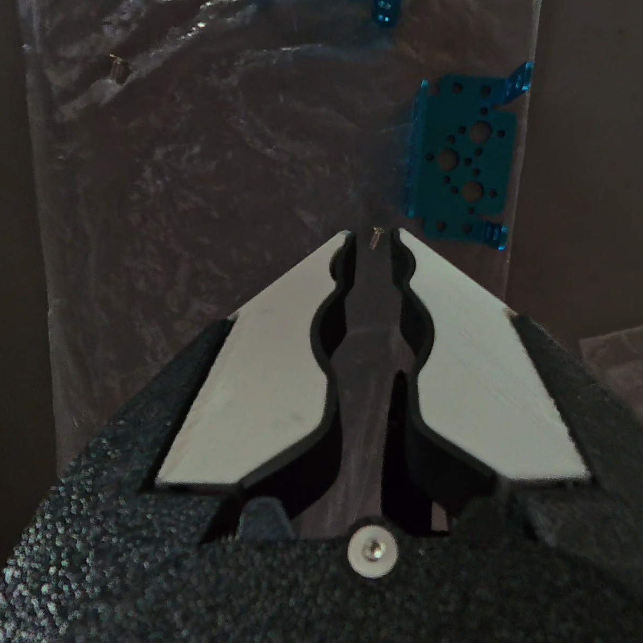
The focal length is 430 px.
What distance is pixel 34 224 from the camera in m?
0.17

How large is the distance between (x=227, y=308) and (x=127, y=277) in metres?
0.04

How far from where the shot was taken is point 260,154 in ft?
0.51

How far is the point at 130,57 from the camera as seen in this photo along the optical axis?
0.15m

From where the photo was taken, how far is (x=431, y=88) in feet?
0.46

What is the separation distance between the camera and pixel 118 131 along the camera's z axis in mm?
158

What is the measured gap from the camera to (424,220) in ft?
0.50

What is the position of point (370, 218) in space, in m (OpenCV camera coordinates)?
(0.019, -0.040, 0.156)

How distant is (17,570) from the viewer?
0.06m

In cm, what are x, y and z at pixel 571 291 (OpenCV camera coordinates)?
(9.8, -1.3, 15.5)

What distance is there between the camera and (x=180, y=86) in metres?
0.15

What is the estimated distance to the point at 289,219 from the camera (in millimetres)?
160

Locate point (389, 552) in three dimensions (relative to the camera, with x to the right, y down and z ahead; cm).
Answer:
(0.9, 2.7, 5.5)
